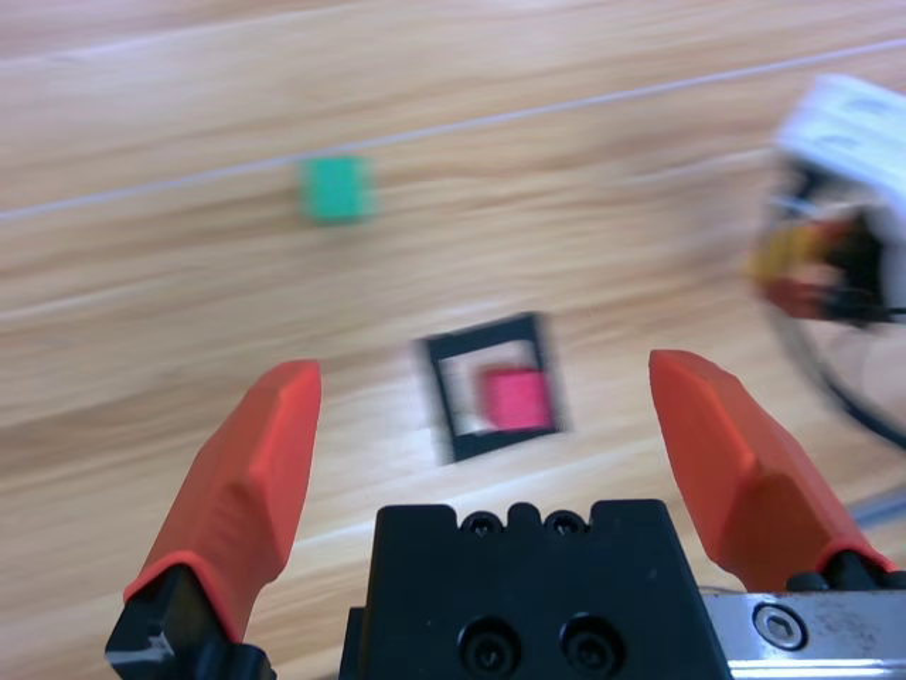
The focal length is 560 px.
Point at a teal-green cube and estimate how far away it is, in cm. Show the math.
Position in the image: (337, 197)
Endpoints: (334, 158), (339, 223)
Size in the image = sqrt((339 - 334)^2 + (223 - 158)^2) = 65 px
Actual size: about 4.3 cm
Depth = focal length * actual size / size in the image = 560 * 4.3 / 65 = 37.0 cm
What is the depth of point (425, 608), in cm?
6.7
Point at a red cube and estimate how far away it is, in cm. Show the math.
Position in the image: (514, 393)
Endpoints: (482, 402), (547, 396)
Size in the image = sqrt((547 - 482)^2 + (402 - 396)^2) = 65 px
Actual size: about 5.3 cm
Depth = focal length * actual size / size in the image = 560 * 5.3 / 65 = 45.7 cm
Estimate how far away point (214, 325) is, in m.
0.41
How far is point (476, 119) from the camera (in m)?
0.43
